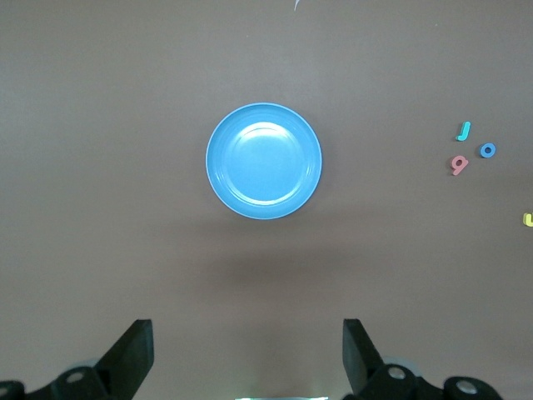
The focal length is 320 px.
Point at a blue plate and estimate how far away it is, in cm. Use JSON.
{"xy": [263, 156], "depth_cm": 56.4}
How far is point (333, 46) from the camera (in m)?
0.534
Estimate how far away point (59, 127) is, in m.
0.572
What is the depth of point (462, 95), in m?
0.543
